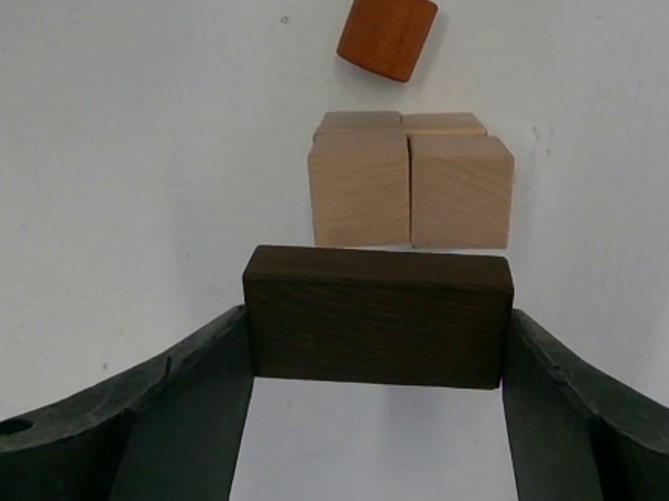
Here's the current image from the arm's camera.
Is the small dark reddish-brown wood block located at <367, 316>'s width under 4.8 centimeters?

yes

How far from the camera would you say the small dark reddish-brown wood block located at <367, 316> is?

13.6 centimeters

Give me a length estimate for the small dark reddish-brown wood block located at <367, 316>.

5.9 centimeters

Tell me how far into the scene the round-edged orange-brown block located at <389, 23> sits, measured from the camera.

20.4 centimeters

